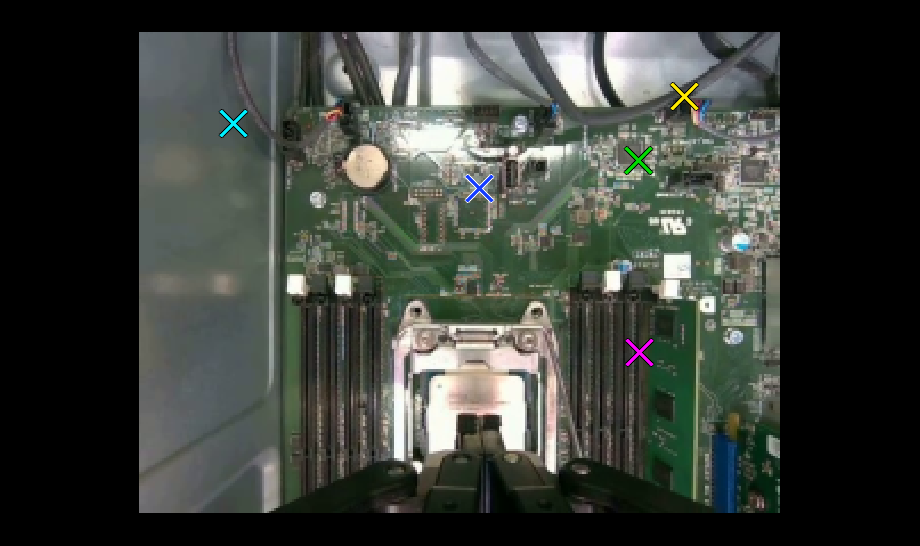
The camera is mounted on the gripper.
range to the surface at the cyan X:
15.0 centimetres.
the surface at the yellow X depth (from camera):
17.7 centimetres.
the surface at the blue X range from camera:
18.6 centimetres.
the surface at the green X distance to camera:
18.5 centimetres.
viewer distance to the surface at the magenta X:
18.1 centimetres.
